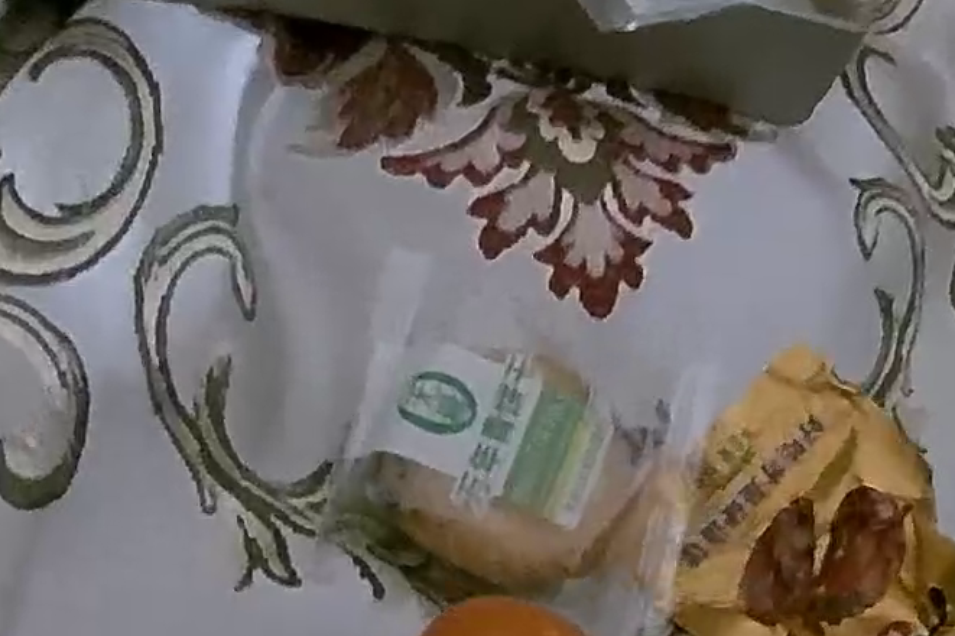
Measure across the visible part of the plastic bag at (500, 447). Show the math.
Real size ≈ 7.2 cm
Endpoints: (362, 393), (683, 520)
Size in pixels = √((683 − 362)² + (520 − 393)²) = 345 px
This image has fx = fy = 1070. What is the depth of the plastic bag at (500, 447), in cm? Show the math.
Distance = focal length × real size ÷ size in pixels = 1070 × 7.2 ÷ 345 = 22.3 cm
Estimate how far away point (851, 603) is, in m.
0.198
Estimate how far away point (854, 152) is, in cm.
27.5
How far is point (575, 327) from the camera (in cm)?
23.7
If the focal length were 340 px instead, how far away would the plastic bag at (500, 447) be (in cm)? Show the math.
Distance = focal length × real size ÷ size in pixels = 340 × 7.2 ÷ 345 = 7.1 cm
